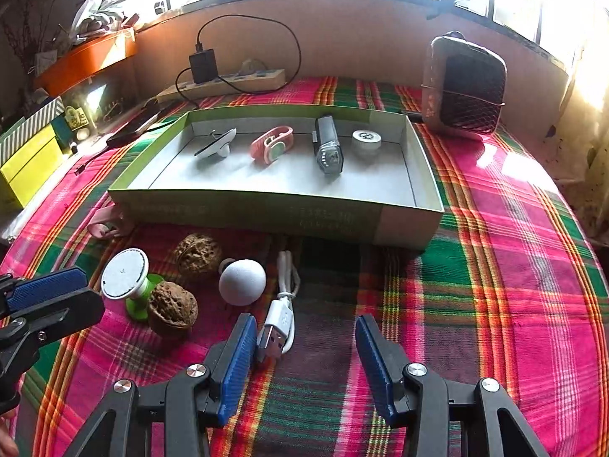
Assess: is the white ball too wide for a finger spread of 5.6cm? Return a boolean. -> false
In comparison to the white ball, how is the pink clip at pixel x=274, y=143 placed relative to the camera: farther or closer? -> farther
Which horizontal direction does the white ball take toward the small white disc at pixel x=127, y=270 in this image, right or left? -> left
In image coordinates, must the small white disc move up or down to reach the pink clip? -> up
On screen, relative to the pink clip, is the white ball up or down? -> down
So in this shot, is the pink clip right or left of the small white disc? -> right
